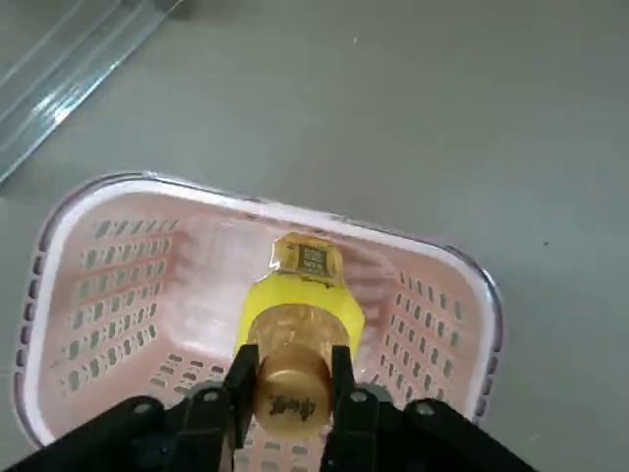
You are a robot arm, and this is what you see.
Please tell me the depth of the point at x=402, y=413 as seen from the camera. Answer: ~108 millimeters.
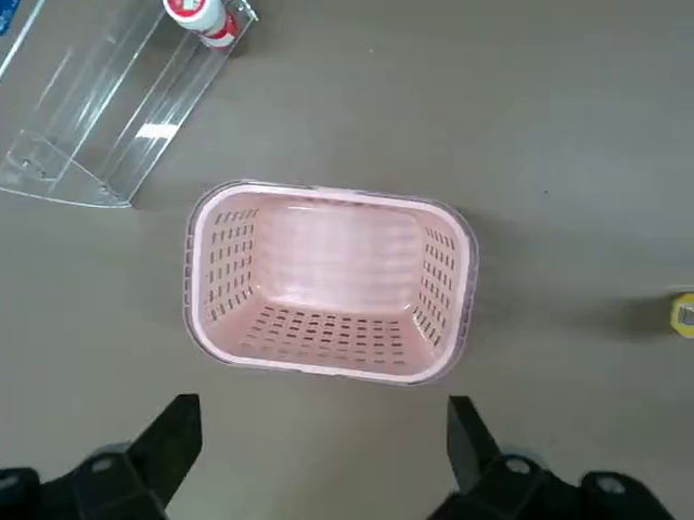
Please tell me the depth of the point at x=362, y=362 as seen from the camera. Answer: ~480 millimeters.
